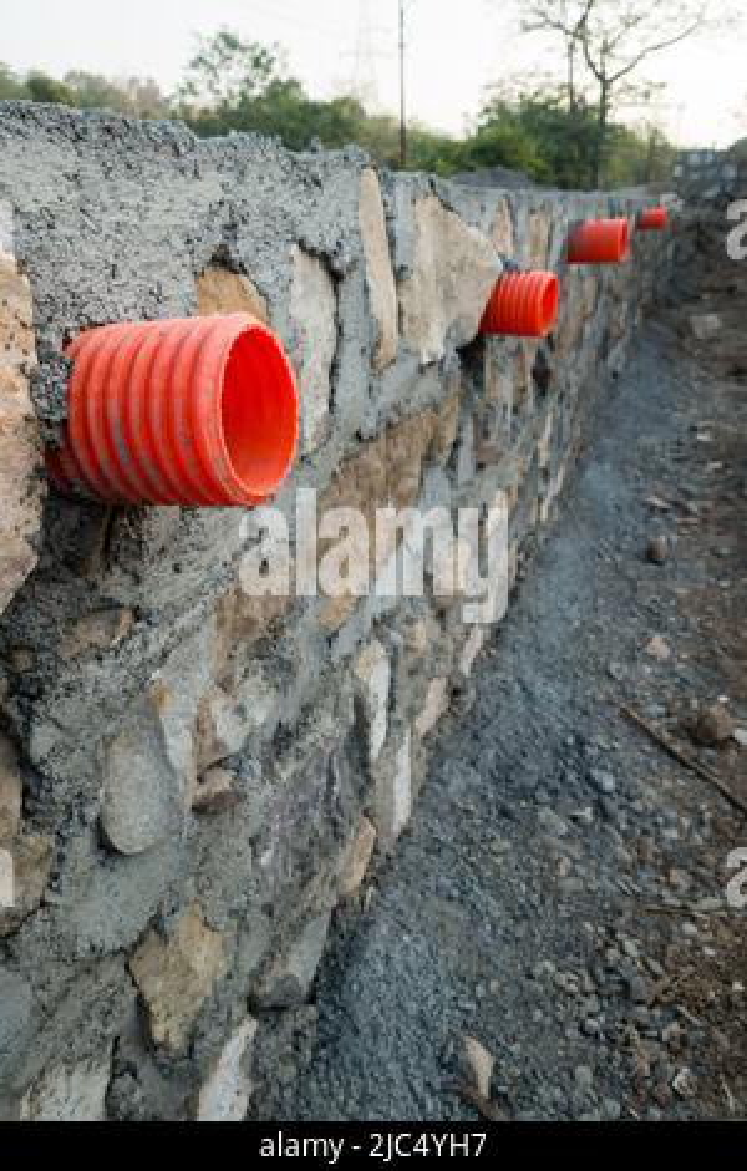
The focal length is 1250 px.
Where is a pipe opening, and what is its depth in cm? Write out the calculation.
Location: (257, 412)
Endpoints: (255, 327), (262, 494)
Span in the image = sqrt((262 - 255)**2 + (494 - 327)**2) = 167 px
Actual span ~ 9.7 cm
Distance = focal length * actual span / span in the image = 1250 * 9.7 / 167 = 72.6 cm
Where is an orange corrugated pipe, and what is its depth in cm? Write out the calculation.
Location: (178, 414)
Endpoints: (65, 427), (297, 399)
Span in the image = sqrt((297 - 65)**2 + (427 - 399)**2) = 234 px
Actual span ~ 12.8 cm
Distance = focal length * actual span / span in the image = 1250 * 12.8 / 234 = 68.4 cm
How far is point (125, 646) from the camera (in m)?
0.838
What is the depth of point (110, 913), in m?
0.884
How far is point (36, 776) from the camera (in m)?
0.786
